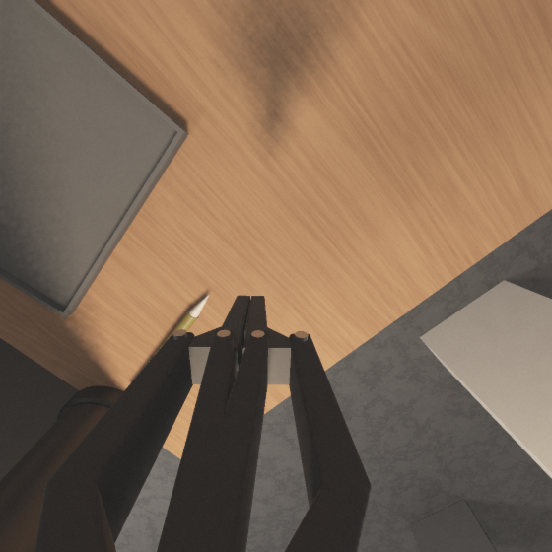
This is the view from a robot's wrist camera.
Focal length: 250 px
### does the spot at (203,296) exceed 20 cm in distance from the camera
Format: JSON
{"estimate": true}

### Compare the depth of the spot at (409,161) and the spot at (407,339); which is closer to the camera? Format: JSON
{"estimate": "spot at (409,161)"}

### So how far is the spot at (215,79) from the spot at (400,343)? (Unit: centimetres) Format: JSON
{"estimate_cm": 141.3}

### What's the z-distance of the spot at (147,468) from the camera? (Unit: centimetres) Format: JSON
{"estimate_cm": 6.0}

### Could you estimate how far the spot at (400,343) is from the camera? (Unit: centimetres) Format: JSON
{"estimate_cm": 131.0}

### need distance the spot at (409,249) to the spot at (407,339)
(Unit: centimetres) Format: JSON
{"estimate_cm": 126.0}

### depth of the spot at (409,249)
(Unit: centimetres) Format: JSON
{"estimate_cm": 23.2}

